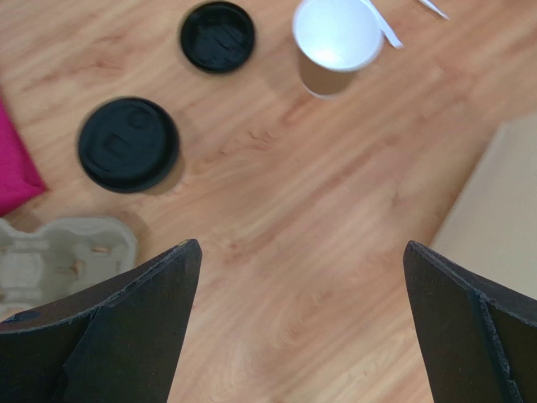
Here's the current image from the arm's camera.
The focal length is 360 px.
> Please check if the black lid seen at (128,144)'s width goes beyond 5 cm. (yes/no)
Yes.
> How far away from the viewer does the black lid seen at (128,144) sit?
31.2 cm.
